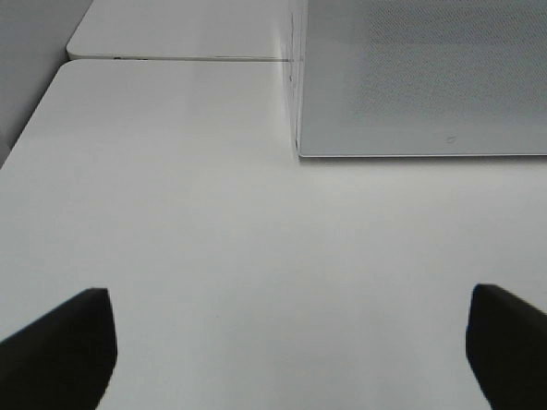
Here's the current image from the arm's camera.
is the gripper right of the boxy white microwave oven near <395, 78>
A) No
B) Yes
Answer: A
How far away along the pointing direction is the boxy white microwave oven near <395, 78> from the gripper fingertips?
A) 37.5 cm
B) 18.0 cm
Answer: A
